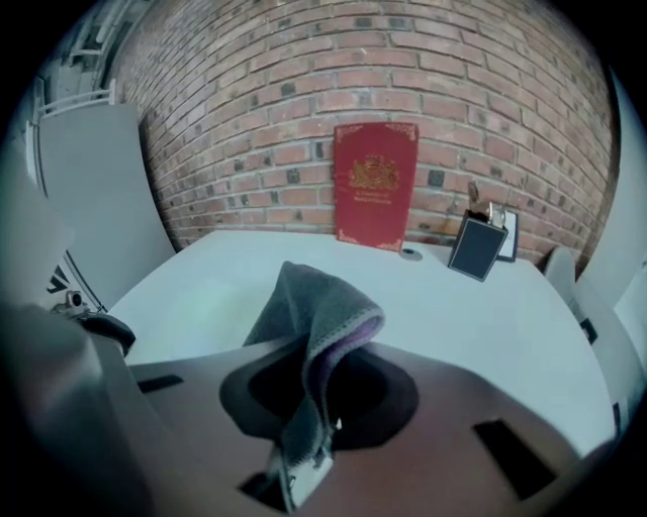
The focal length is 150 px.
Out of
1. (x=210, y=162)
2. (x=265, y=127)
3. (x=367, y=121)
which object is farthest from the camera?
(x=210, y=162)

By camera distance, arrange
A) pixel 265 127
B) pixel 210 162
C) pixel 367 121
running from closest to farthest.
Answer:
1. pixel 367 121
2. pixel 265 127
3. pixel 210 162

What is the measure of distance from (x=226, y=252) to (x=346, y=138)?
1.415 ft

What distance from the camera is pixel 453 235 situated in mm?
365

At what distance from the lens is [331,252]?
369 mm

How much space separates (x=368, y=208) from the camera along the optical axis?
1.087 ft

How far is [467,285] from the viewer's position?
0.24 m

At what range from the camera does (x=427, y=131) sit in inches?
9.86

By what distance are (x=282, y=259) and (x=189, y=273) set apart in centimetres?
27.0

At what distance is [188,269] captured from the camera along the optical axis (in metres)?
0.35

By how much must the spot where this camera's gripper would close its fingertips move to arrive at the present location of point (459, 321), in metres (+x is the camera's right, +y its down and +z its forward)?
(0.220, 0.048, 0.080)

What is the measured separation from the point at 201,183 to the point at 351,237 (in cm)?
60.9

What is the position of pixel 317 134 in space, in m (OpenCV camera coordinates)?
(-0.021, -0.308, 0.315)

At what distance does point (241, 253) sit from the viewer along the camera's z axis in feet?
1.29

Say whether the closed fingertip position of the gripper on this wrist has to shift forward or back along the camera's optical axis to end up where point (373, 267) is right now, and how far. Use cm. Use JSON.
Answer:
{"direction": "forward", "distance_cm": 20.7}

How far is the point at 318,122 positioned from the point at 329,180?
14.9 cm

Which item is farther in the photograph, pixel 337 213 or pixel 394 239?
pixel 337 213

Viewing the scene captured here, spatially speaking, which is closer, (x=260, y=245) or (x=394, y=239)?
(x=394, y=239)

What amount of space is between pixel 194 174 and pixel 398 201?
72.5cm

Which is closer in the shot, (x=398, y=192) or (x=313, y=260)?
(x=398, y=192)

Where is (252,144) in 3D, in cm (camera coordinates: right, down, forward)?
(-21.6, -33.3, 35.6)

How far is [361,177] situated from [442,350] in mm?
345

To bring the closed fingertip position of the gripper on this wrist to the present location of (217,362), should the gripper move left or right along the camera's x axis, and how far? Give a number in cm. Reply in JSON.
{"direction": "left", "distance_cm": 4.5}

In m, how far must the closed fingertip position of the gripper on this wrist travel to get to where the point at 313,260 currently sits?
0.25

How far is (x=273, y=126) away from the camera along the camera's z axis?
1.046 feet

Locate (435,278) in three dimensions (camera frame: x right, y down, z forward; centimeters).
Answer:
(22.2, 3.9, 27.1)

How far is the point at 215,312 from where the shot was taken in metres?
0.23
